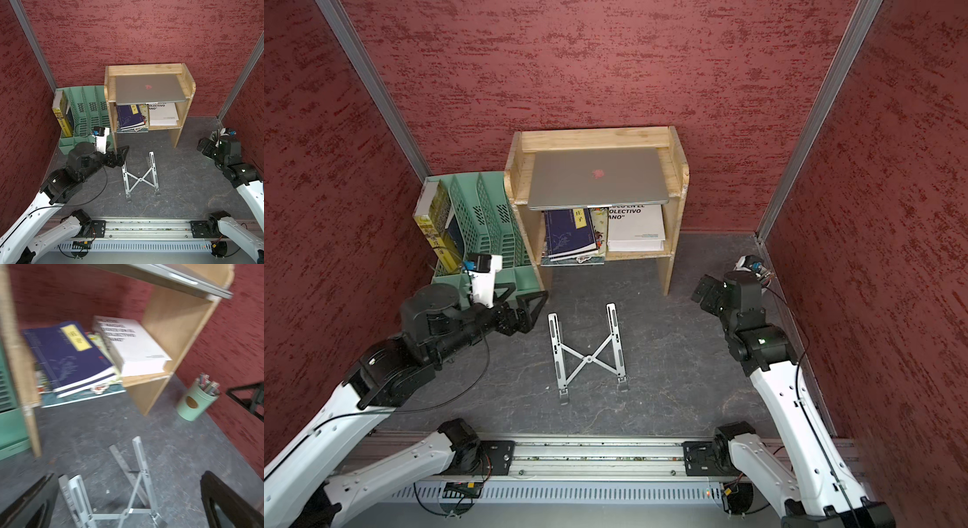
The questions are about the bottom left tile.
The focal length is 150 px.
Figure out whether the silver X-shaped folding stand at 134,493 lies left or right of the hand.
right

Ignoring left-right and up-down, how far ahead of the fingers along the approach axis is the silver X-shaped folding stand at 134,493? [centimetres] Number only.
13.9

